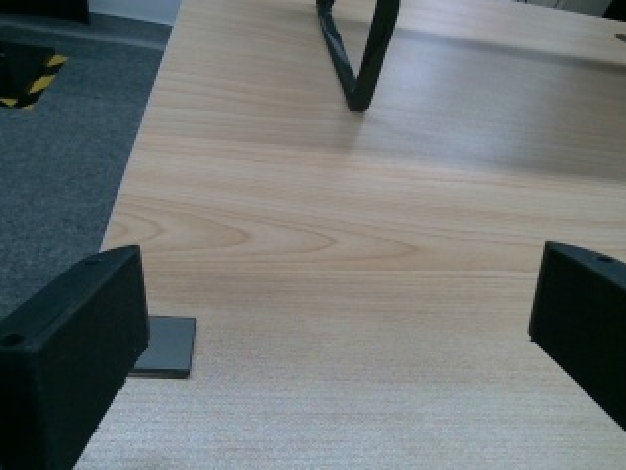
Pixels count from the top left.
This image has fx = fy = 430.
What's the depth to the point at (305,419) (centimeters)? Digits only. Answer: 15.5
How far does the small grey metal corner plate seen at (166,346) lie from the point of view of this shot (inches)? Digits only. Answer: 6.3
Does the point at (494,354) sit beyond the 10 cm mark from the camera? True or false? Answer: true
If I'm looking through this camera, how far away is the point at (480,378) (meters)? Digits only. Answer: 0.183
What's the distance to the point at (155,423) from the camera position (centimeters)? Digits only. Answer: 14.3
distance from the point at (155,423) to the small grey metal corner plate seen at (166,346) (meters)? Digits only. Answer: 0.028
